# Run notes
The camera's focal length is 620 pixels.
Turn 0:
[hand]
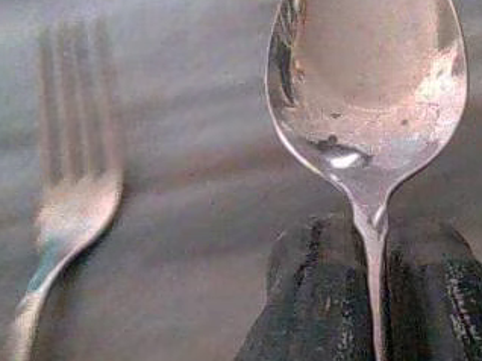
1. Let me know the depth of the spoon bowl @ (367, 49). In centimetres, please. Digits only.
12.7
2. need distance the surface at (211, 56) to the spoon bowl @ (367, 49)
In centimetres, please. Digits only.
8.1
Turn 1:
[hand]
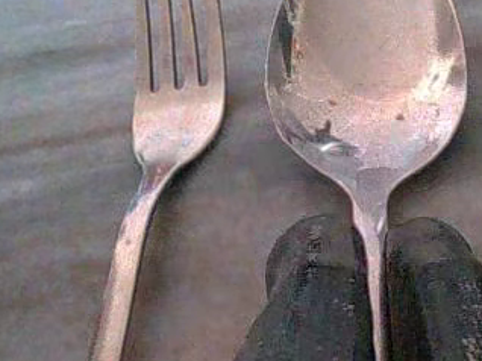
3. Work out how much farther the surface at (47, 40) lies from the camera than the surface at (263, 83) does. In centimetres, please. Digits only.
4.4
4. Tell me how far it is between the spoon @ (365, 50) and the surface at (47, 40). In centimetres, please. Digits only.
10.2
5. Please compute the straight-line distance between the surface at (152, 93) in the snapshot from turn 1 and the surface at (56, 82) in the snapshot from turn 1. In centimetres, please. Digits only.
3.6
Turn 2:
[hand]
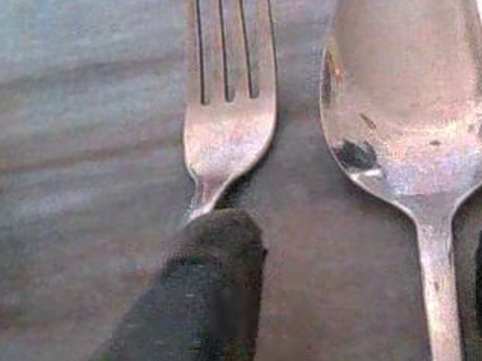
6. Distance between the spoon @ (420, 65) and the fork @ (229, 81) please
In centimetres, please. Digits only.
4.8
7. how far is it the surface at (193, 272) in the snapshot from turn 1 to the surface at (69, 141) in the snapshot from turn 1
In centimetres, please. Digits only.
5.6
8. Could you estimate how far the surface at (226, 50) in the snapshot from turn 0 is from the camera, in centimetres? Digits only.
20.0
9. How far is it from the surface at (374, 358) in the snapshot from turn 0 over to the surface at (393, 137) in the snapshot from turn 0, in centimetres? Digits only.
6.3
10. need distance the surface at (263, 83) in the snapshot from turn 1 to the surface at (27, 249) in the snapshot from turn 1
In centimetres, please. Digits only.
6.3
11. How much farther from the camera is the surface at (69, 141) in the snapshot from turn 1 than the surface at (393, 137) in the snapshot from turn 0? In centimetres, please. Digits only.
3.3
